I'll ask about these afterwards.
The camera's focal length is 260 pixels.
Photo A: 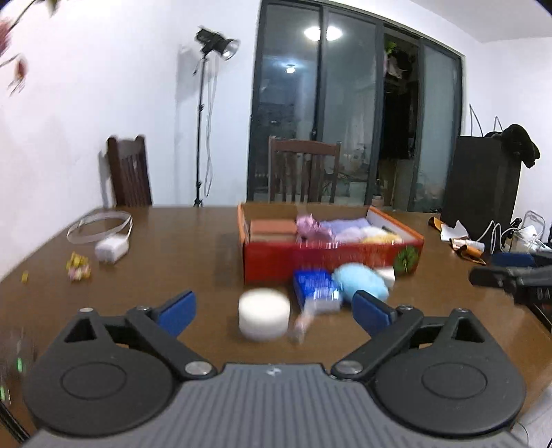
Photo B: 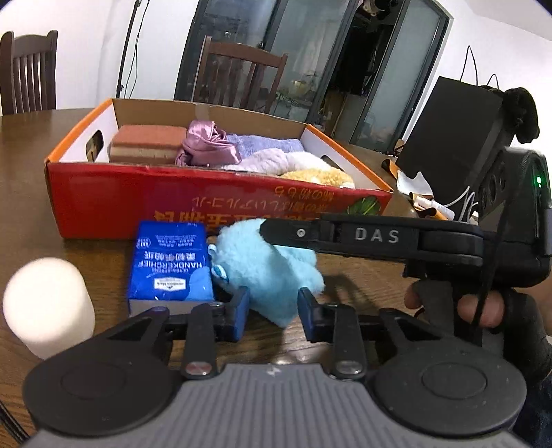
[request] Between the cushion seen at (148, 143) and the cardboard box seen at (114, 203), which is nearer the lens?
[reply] The cardboard box is the nearer one.
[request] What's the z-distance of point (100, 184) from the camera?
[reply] I'd say 15.0 cm.
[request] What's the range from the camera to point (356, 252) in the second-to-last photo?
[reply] Maybe 39.6 cm.
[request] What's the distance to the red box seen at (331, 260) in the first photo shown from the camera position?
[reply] I'd say 39.3 cm.
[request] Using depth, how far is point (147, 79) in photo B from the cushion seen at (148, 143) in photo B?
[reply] Just about 161.3 cm.
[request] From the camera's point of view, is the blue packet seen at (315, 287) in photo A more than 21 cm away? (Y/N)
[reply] Y
